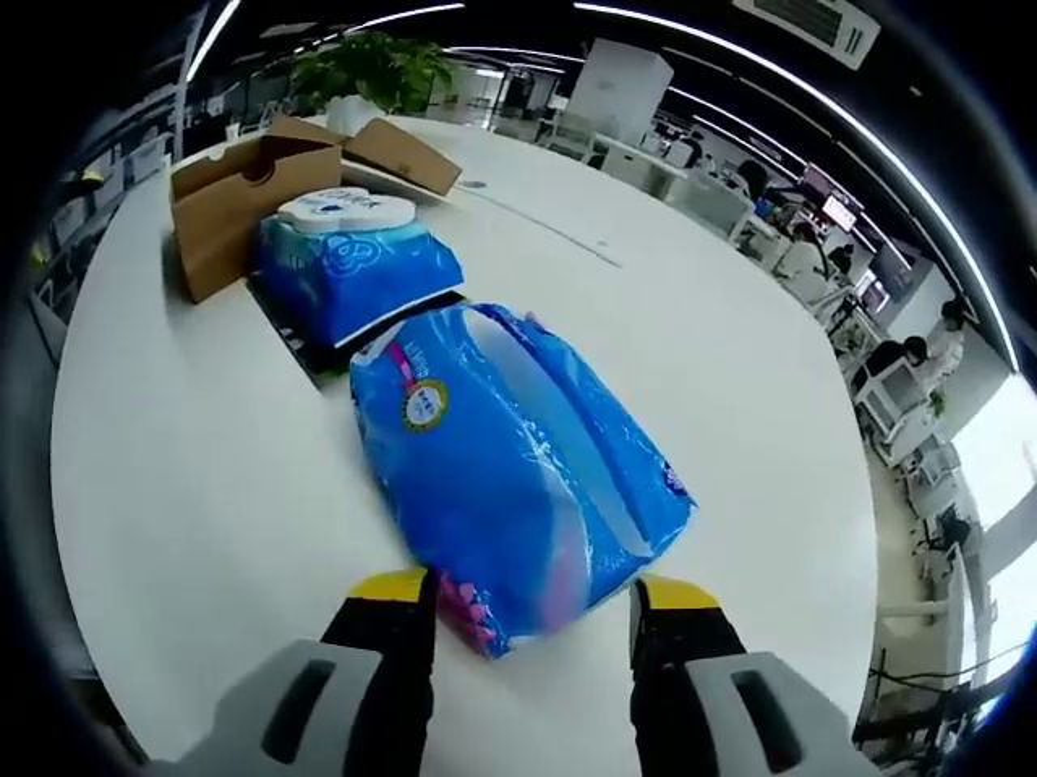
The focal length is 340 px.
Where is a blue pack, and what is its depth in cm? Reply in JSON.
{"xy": [527, 486], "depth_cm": 9.5}
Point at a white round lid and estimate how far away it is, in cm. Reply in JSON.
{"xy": [347, 209], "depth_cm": 14.8}
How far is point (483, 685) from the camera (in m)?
0.102
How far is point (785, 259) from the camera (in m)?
1.706
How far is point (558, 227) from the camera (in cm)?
37.2
